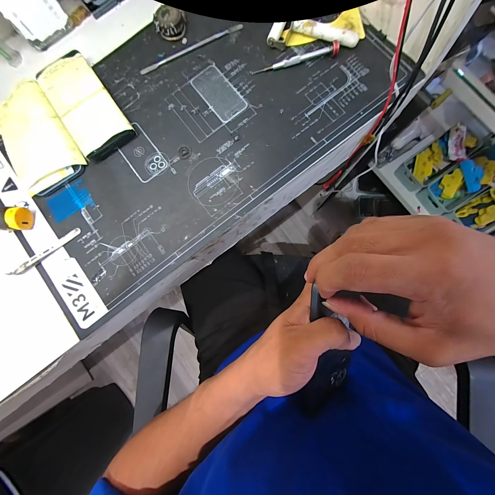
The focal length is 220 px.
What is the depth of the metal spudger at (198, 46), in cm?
33.7
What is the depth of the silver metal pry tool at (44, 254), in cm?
31.2
